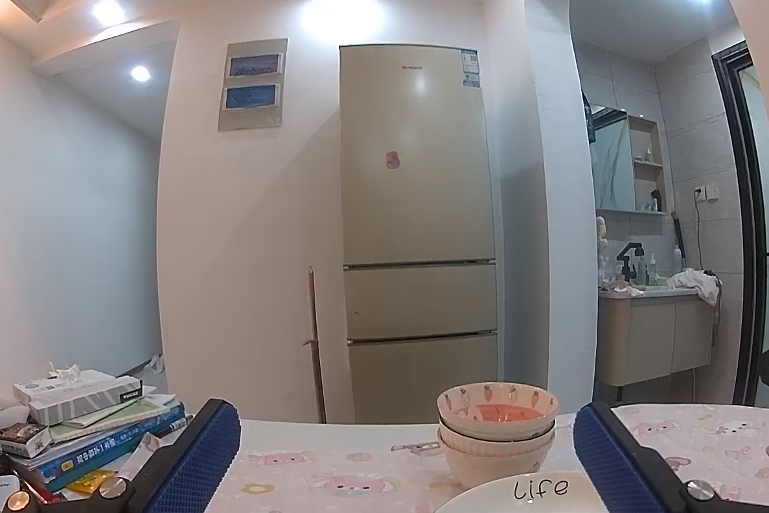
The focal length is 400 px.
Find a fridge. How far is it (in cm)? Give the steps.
Position in the image: (422, 303)
Edge pixels: (343, 235), (493, 229)
Apparent size = √((493 - 343)² + (235 - 229)²) = 150 px
Physical size ≈ 51.4 cm
Depth = focal length × physical size / apparent size = 400 × 51.4 / 150 = 137.1 cm
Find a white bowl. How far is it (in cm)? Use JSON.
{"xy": [471, 470], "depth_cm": 34.0}
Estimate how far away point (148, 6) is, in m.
1.471
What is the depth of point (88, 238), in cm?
242.4
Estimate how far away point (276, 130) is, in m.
1.720
